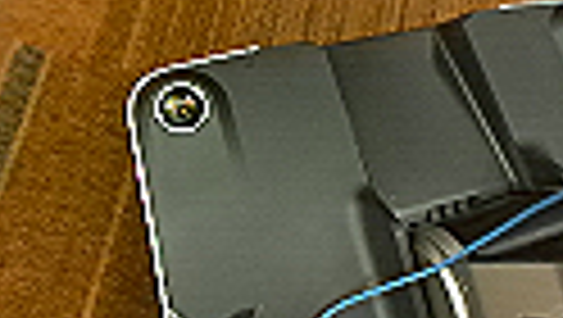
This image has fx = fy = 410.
Give a pixel on the wooden floor, and its distance along the optical axis in centimetres. Don't guess: give "unknown" if it isn't shown.
(x=43, y=106), 69.9 cm
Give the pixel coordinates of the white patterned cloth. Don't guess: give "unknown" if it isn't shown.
unknown
How much distance separates the camera from pixel (x=242, y=197)?
42.3 cm
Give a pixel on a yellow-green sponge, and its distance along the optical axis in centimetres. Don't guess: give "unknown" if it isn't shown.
unknown
